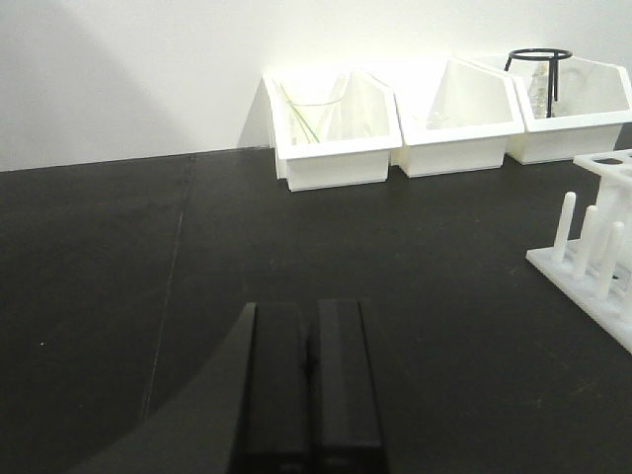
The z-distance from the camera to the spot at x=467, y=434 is 11.4in.
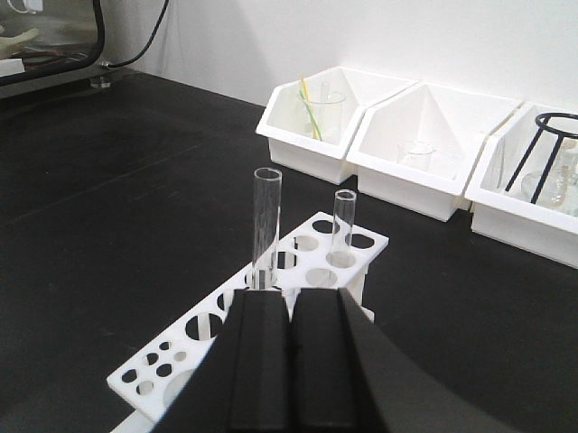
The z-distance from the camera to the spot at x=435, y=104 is 29.0in.
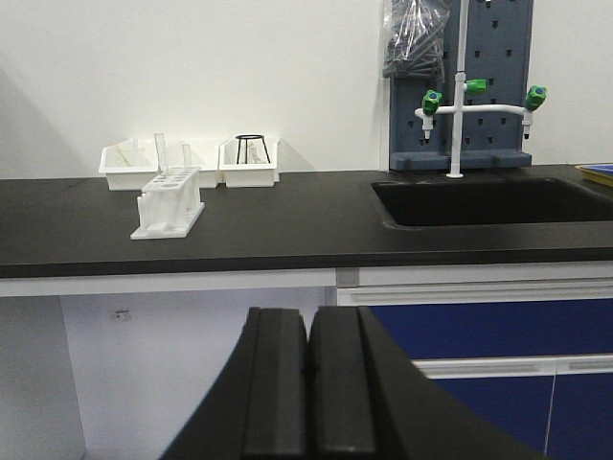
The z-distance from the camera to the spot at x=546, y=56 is 55.8in.
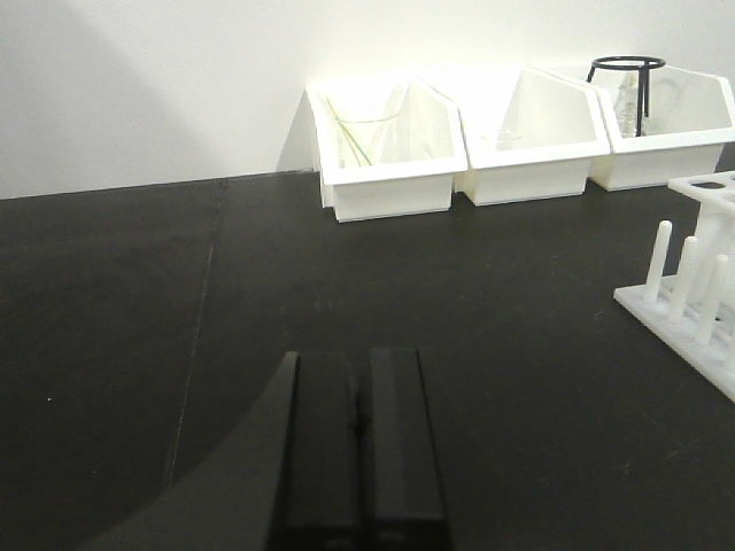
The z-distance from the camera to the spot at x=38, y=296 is 20.3in.
